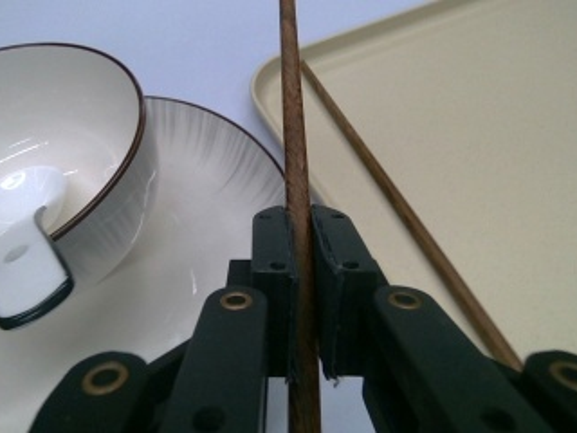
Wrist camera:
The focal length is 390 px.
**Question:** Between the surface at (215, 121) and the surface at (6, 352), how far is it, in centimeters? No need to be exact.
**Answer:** About 14 centimeters

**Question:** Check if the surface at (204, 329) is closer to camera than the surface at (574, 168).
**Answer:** Yes

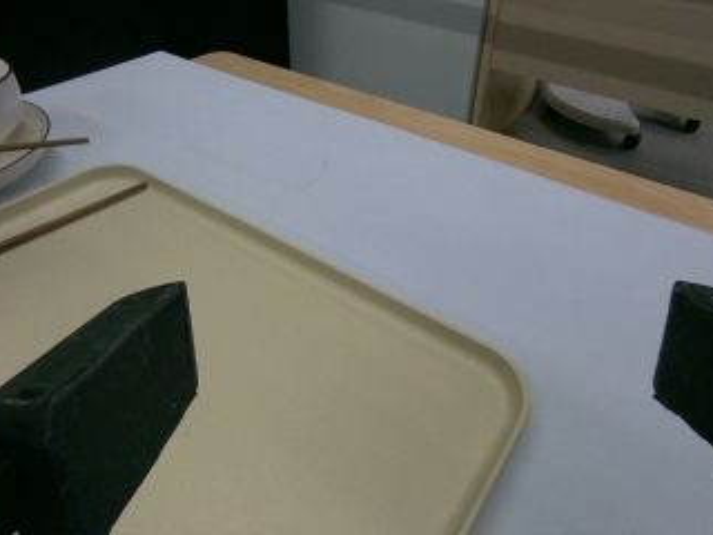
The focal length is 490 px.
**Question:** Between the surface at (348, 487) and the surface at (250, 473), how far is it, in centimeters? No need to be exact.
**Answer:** About 4 centimeters

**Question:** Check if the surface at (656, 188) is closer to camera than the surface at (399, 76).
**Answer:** Yes

